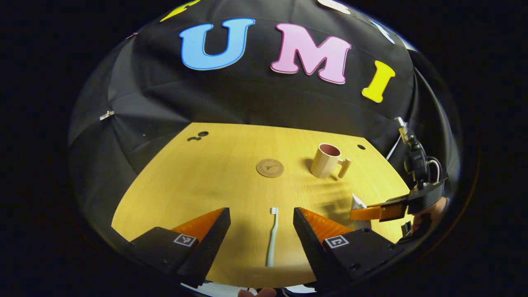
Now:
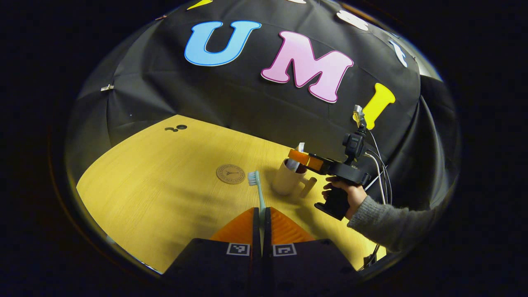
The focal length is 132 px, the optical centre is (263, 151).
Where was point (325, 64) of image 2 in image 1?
[327, 50]
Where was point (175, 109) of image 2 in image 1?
[189, 118]
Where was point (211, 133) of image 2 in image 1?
[235, 132]
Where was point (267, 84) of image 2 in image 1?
[279, 77]
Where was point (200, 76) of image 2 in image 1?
[207, 80]
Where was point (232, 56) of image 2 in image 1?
[237, 55]
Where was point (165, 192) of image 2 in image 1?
[217, 201]
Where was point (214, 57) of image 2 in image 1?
[218, 59]
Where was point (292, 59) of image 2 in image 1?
[296, 49]
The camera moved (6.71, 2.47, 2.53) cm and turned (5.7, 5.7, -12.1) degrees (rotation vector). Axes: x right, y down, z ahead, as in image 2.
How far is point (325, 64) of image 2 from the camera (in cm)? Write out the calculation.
Same point in image 1: (327, 50)
Lens distortion: too large to triangulate
Depth by eye: about 40.2 cm
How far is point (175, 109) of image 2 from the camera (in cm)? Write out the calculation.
Same point in image 1: (189, 118)
Lens distortion: too large to triangulate
Depth by eye: about 58.9 cm
